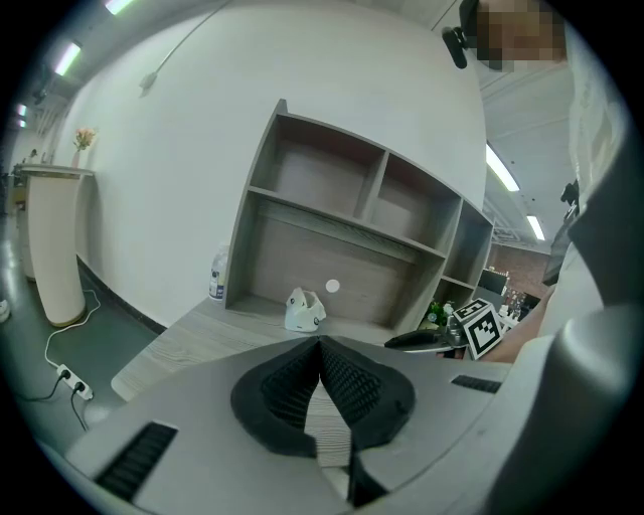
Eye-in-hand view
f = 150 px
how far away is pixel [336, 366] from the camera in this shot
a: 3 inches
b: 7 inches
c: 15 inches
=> a: 3 inches
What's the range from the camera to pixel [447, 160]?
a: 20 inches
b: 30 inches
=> a: 20 inches
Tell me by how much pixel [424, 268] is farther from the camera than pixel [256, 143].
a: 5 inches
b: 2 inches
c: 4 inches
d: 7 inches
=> c: 4 inches
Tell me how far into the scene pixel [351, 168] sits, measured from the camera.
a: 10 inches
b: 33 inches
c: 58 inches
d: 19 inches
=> d: 19 inches
